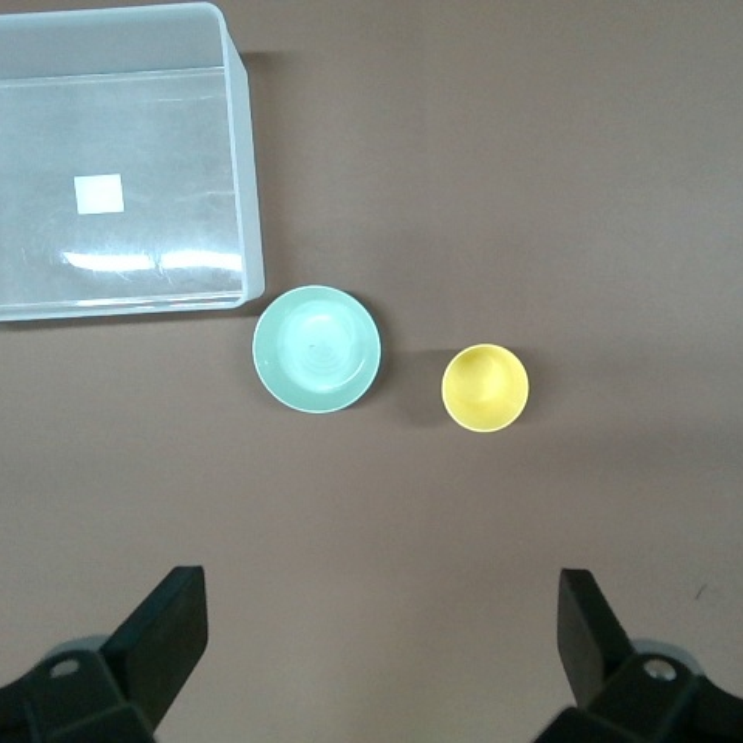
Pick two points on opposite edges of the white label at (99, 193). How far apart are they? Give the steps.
Real size ~ 4.4 cm
Opposite edges: (77, 196), (121, 192)
Size in the image = sqrt((121 - 77)**2 + (196 - 192)**2) = 44 px
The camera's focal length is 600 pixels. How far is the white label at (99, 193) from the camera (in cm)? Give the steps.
Depth = focal length * real size / size in the image = 600 * 4.4 / 44 = 60.0 cm
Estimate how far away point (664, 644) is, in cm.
64.1
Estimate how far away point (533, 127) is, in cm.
57.7
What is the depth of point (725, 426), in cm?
61.3
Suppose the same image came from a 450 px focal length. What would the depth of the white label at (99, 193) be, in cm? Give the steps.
Depth = focal length * real size / size in the image = 450 * 4.4 / 44 = 45.0 cm
